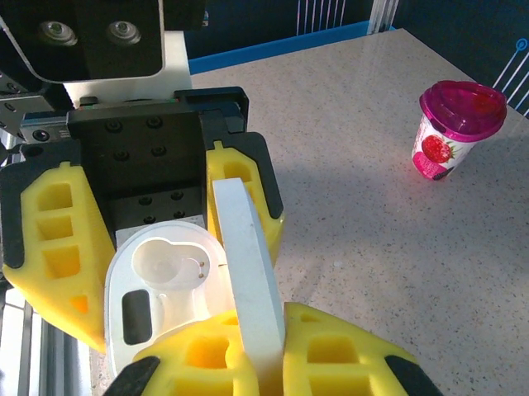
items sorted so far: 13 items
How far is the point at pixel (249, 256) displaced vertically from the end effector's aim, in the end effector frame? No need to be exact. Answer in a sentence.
In the gripper's frame, the point at pixel (249, 256) sits relative to its pointing line, up or down, at 3cm up.
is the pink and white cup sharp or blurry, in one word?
sharp
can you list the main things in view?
yellow gripper fingers, white plastic case, pink-lidded cup, speckled surface
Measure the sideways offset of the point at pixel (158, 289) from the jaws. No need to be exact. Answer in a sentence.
To be in line with the point at pixel (158, 289), the fingertips should slide 3cm to the left.
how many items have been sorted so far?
13 items
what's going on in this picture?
a gripper with yellow fingers is holding a white plastic case over a speckled grey surface, with a pink-lidded cup off to the side.
